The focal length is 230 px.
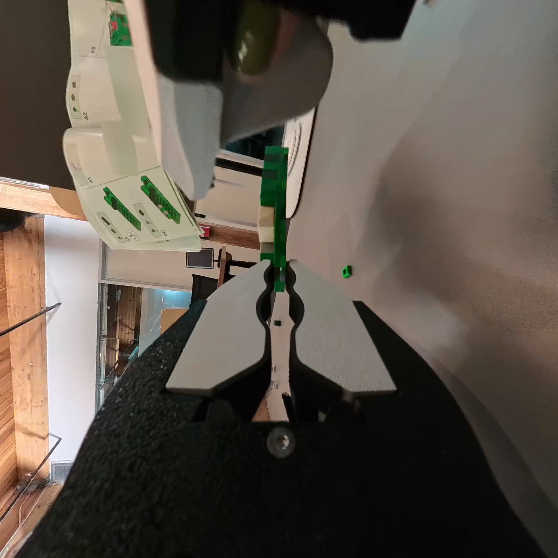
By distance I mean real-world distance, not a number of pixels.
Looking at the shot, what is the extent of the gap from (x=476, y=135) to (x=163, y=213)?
33.9cm

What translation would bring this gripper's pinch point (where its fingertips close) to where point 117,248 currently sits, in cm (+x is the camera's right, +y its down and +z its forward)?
(-28.4, -4.4, 26.7)

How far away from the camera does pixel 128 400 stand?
0.061 meters

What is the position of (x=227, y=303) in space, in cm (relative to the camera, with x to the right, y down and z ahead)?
(-2.1, 1.0, 9.4)

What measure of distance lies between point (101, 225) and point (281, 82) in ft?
1.391

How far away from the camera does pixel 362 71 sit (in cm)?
20.8

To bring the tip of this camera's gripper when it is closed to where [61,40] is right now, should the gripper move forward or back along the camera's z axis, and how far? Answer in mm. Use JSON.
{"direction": "forward", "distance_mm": 184}

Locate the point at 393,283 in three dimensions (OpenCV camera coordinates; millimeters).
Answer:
(69, 3, 141)

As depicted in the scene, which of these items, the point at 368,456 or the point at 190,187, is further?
the point at 190,187

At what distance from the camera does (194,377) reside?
0.066 meters

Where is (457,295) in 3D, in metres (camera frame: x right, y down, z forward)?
(0.078, 0.007, 0.103)

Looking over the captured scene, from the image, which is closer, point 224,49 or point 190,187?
point 224,49

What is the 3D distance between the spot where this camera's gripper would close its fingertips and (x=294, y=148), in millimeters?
298

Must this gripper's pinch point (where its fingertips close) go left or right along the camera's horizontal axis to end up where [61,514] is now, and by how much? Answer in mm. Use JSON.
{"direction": "left", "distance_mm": 40}

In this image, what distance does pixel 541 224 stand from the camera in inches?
3.09

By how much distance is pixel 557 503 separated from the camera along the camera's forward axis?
0.220ft

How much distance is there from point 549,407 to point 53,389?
533.6 centimetres

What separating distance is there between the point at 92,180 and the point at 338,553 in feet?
1.461

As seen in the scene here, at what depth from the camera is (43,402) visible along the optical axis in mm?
3609

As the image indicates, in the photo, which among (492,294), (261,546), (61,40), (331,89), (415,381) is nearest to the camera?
(261,546)

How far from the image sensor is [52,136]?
13.86 inches

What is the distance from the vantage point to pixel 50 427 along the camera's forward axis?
12.389 ft

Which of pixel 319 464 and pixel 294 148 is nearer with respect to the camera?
pixel 319 464

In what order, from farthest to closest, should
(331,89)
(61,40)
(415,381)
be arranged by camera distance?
(61,40), (331,89), (415,381)

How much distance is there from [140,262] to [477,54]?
4.073 m

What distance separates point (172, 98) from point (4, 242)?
462.8 cm

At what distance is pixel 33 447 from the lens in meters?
3.731
